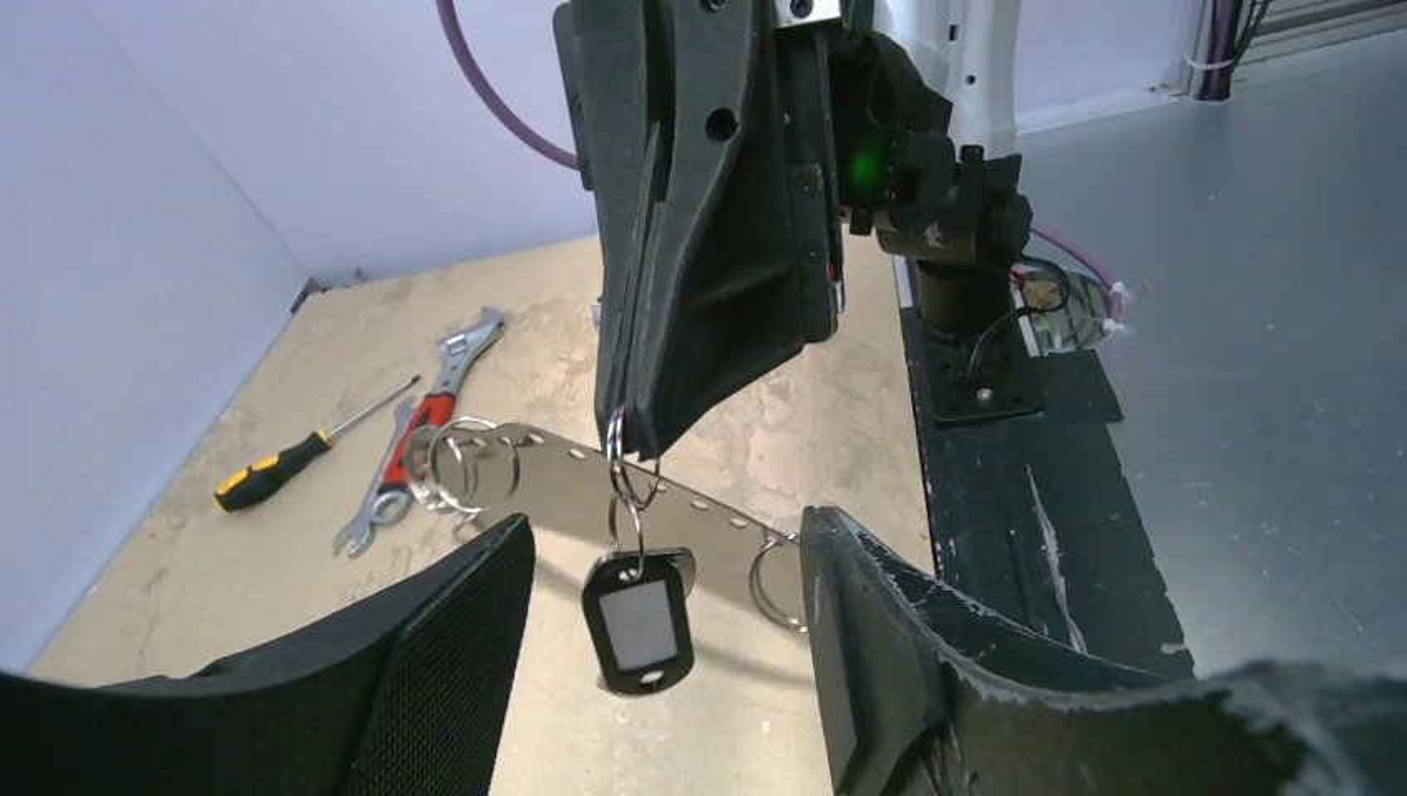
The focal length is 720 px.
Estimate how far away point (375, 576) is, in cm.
52.7
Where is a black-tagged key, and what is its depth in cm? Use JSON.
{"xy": [632, 601], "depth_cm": 13.6}
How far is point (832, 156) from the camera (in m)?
0.195
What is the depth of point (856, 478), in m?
0.471
